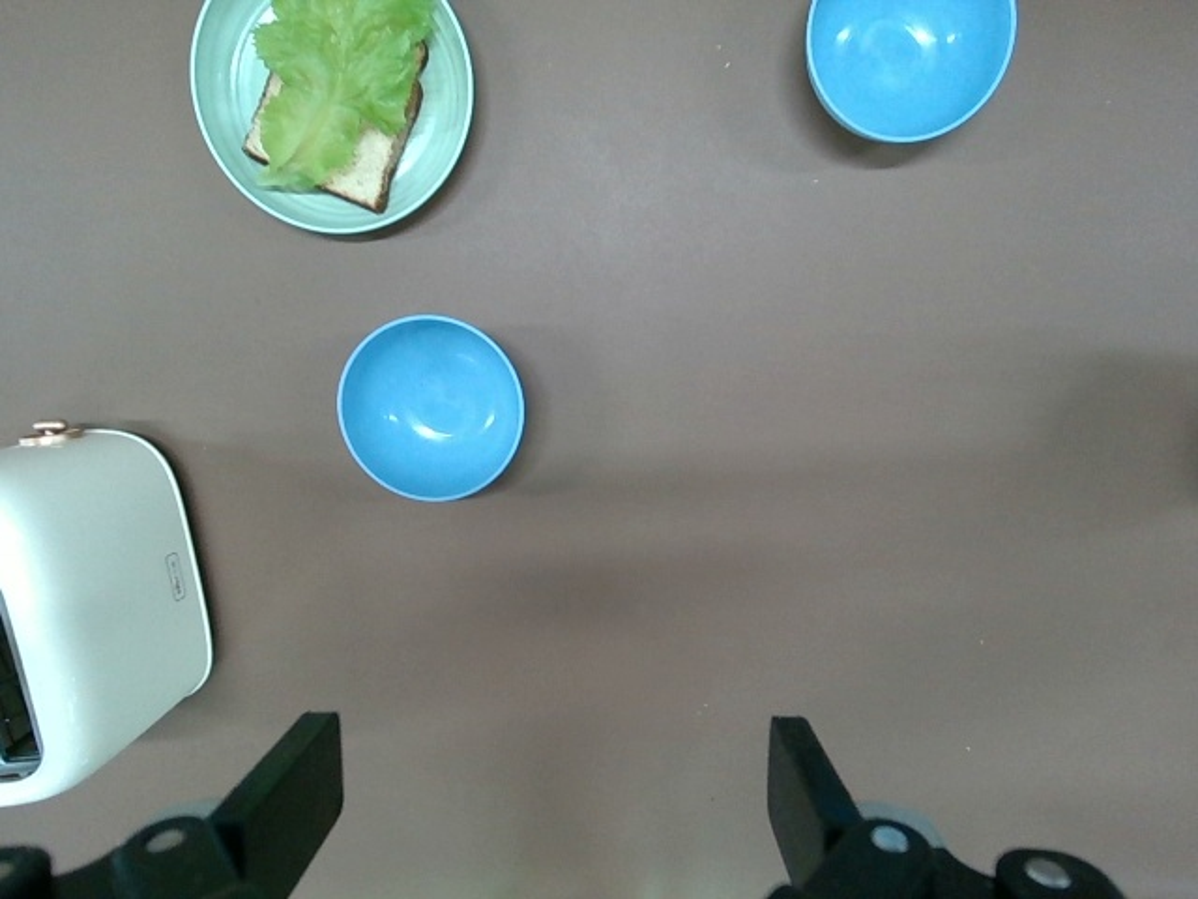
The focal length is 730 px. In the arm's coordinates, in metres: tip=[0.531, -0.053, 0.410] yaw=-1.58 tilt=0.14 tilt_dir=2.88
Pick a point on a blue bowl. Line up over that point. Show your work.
Blue bowl: pixel (431, 397)
Going straight down, the gripper lands at: (609, 418)
Gap right in the image ~ -0.137 m
Gap up in the image ~ 0.021 m
Image right, in the arm's axes = (cos(yaw), sin(yaw)) = (cos(-1.58), sin(-1.58)) = (-0.009, -1.000)
Image up, in the arm's axes = (-sin(yaw), cos(yaw)) = (1.000, -0.009)
Move = gap right * image right + gap up * image up = -0.137 * (-0.009, -1.000) + 0.021 * (1.000, -0.009) = (0.022, 0.137) m
Target = tip + move = (0.531, -0.053) + (0.022, 0.137) = (0.553, 0.084) m
Distance to move = sqrt(0.022**2 + 0.137**2) = 0.139 m
Already lined up (within 0.02 m)? 0.139 >= 0.02, so no
